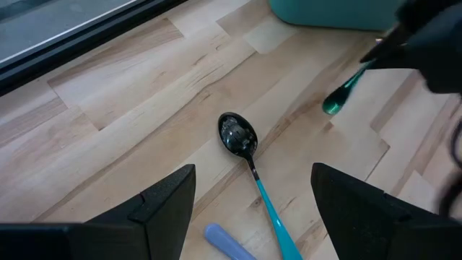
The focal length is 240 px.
**Question:** Verify: TCP axis passes within 3 centimetres of the black-bowled teal spoon at pixel column 238, row 134.
**Answer:** No.

**Question:** Does the robot need to move its hand up or down, as its camera sees things, to point at the purple handle at pixel column 219, row 237?
**Answer:** Down.

**Question:** Should the jaws be shifted right to match up with the purple handle at pixel column 219, row 237?
**Answer:** No.

